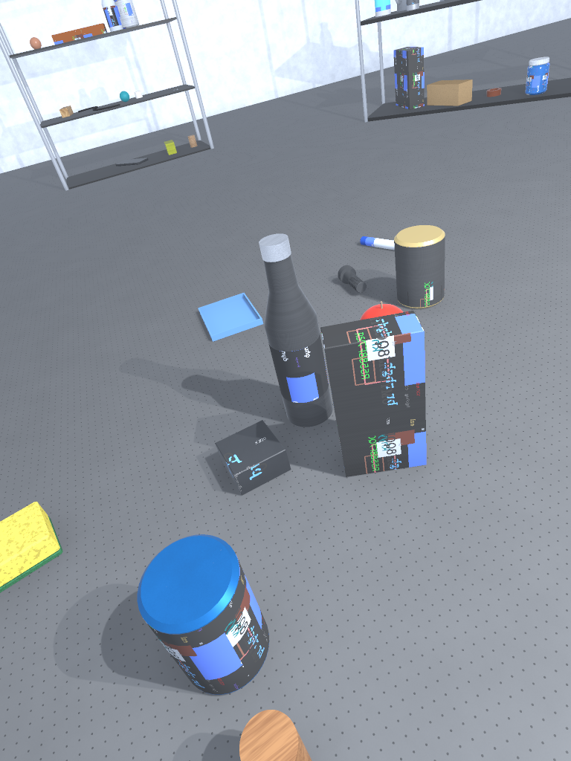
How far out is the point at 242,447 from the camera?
0.54 metres

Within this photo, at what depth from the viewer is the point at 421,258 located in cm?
70.4

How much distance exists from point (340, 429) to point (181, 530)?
201 millimetres

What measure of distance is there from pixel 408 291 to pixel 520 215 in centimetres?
40.3

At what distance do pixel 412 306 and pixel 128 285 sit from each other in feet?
2.09

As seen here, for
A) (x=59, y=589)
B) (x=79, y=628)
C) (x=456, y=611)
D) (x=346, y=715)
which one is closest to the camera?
(x=346, y=715)

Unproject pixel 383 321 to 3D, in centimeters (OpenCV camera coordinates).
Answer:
(8.9, -5.4, 43.5)

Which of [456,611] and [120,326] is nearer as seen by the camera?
[456,611]

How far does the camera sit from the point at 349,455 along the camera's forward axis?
1.642 ft

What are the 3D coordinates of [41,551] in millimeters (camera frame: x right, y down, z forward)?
(-252, 176, 495)

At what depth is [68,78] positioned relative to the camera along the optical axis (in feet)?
8.51

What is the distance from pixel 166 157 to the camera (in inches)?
83.23

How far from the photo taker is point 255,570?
45.3cm

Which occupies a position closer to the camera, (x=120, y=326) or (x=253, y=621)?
(x=253, y=621)

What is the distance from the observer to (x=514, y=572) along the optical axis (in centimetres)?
40.6

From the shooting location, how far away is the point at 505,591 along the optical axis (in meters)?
0.40

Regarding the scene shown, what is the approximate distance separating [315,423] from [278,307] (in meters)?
0.16
